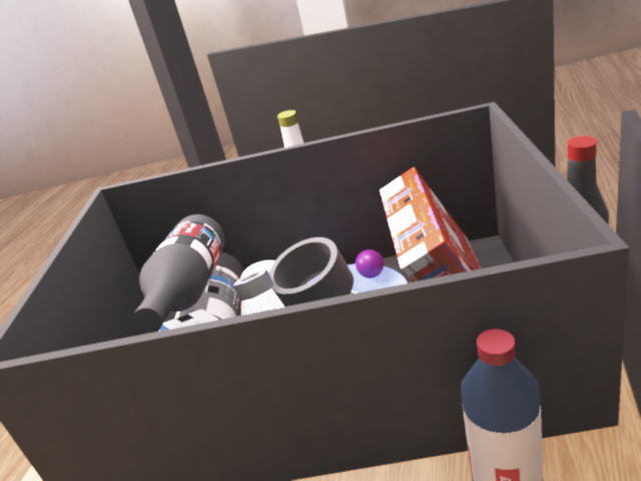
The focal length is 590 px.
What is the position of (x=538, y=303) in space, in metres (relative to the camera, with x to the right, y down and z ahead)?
(0.193, 0.055, 0.521)

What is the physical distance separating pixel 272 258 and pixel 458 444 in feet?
1.451

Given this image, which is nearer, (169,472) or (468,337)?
(468,337)

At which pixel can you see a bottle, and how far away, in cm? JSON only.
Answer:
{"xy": [502, 413], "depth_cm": 48.9}

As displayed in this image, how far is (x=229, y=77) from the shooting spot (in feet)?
4.392

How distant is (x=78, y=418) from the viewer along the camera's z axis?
1.893 feet

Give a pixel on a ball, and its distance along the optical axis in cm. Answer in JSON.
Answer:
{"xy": [370, 264], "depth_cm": 86.1}

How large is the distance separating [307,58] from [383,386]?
89.5 centimetres

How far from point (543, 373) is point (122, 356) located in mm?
396

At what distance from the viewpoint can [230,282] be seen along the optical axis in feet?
2.835

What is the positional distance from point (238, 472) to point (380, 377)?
19.5 cm

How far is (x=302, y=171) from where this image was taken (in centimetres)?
87.4

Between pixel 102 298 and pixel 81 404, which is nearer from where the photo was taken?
pixel 81 404

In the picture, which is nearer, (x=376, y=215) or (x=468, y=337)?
(x=468, y=337)

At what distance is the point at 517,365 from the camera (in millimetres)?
494

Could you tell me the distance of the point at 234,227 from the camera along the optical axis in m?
0.919

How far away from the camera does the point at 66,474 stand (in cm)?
61.8

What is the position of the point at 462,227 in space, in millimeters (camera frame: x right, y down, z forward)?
(224, -20, 931)

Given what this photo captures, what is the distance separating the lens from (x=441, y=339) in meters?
0.539
